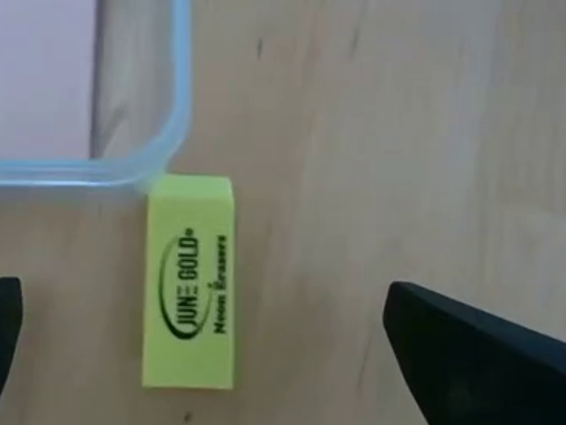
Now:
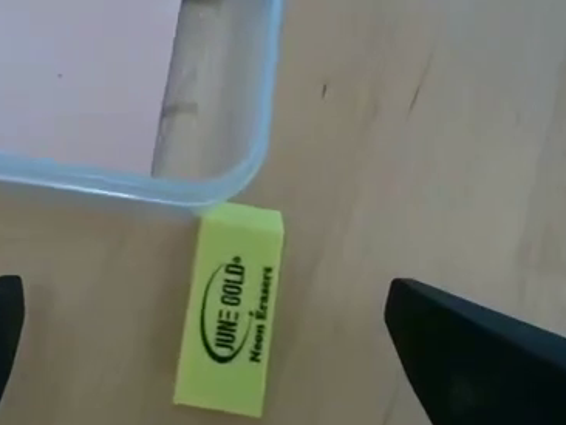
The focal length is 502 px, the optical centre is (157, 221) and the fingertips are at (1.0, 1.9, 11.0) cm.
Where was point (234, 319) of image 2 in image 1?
[193, 293]
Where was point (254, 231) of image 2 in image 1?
[202, 200]
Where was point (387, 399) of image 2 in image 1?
[360, 358]
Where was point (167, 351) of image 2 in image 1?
[133, 335]
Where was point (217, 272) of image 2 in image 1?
[170, 248]
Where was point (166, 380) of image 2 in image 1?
[134, 364]
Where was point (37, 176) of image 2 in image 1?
out of view
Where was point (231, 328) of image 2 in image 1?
[191, 303]
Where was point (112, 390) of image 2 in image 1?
[81, 382]
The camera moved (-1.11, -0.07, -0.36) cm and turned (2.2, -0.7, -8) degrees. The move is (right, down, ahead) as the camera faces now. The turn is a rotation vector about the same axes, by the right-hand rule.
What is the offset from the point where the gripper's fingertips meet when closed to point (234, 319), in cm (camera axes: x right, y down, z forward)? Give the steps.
Same point in image 1: (193, 293)
Lens distortion: small
Corrected for the turn = (193, 293) rotated by (-2.2, 0.7, 8) degrees = (188, 318)
Shift in x = 188 - 234 = -46 px
Pixels from centre = 188 - 157 = 31 px
Depth = (focal length · move right - pixels from centre · move ahead) / shift = (502 · (-1.11) - 31 · (-0.36)) / (-46) = (-557.22 - (-11.16)) / (-46) = -546.06 / (-46) = 11.9 cm
Right of the camera = (x - centre x) · depth / focal length = (234 - 157) · 11.9 / 502 = 1.8 cm
Down from the camera = (y - centre y) · depth / focal length = (319 - 221) · 11.9 / 502 = 2.3 cm
From the fingertips = (right, down, depth) - fingertips = (1.8, 2.3, 11.9) - (1.0, 1.9, 11.0) = (0.8, 0.4, 0.9) cm
Between the fingers? maybe
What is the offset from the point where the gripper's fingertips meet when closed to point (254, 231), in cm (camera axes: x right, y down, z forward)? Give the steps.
Same point in image 1: (202, 200)
Lens distortion: small
Corrected for the turn = (202, 200) rotated by (-2.2, 0.7, 8) degrees = (209, 226)
Shift in x = 209 - 254 = -45 px
Pixels from centre = 209 - 157 = 52 px
Depth = (focal length · move right - pixels from centre · move ahead) / shift = (502 · (-1.11) - 52 · (-0.36)) / (-45) = (-557.22 - (-18.72)) / (-45) = -538.5 / (-45) = 12.0 cm
Right of the camera = (x - centre x) · depth / focal length = (254 - 157) · 12.0 / 502 = 2.3 cm
Down from the camera = (y - centre y) · depth / focal length = (231 - 221) · 12.0 / 502 = 0.2 cm
From the fingertips = (right, down, depth) - fingertips = (2.3, 0.2, 12.0) - (1.0, 1.9, 11.0) = (1.3, -1.7, 1.0) cm
Between the fingers? no
